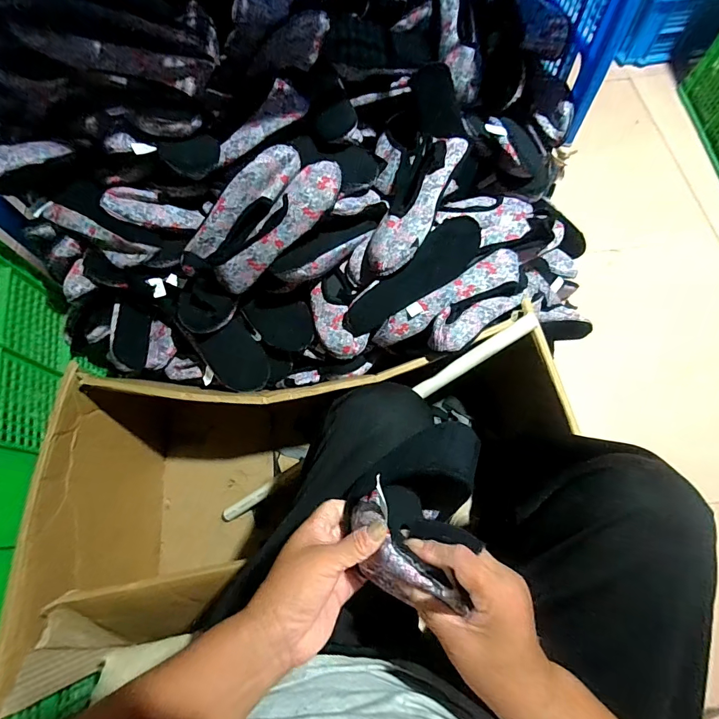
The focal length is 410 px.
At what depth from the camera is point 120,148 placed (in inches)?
24.96

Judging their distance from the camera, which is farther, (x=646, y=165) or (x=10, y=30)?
(x=646, y=165)

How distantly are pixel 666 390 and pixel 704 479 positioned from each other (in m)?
0.278

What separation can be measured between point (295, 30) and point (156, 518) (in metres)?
0.911

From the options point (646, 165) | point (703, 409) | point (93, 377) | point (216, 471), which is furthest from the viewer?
point (646, 165)

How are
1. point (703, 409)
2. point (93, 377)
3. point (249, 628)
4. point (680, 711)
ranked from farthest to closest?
point (703, 409), point (93, 377), point (680, 711), point (249, 628)

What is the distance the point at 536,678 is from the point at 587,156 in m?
1.618

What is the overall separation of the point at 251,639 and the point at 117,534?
0.583m

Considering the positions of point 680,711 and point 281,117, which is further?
point 281,117

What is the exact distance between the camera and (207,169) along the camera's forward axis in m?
0.634

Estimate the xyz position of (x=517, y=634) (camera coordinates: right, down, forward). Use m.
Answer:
(0.109, 0.190, 0.280)

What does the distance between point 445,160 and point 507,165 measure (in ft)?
0.521

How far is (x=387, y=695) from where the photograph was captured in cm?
33.2

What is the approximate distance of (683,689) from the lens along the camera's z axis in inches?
13.82

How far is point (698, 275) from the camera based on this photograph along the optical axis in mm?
1198

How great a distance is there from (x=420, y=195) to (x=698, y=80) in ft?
4.137

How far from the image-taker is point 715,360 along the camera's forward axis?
3.738 feet

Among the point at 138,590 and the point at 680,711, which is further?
the point at 138,590

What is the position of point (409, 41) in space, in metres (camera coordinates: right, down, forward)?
(0.095, -0.605, 0.770)

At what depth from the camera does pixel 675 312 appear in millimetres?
1260

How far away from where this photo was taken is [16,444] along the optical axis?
24.28 inches

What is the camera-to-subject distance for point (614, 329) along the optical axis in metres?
1.439

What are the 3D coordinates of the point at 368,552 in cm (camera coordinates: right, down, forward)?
(0.7, 15.1, 31.9)
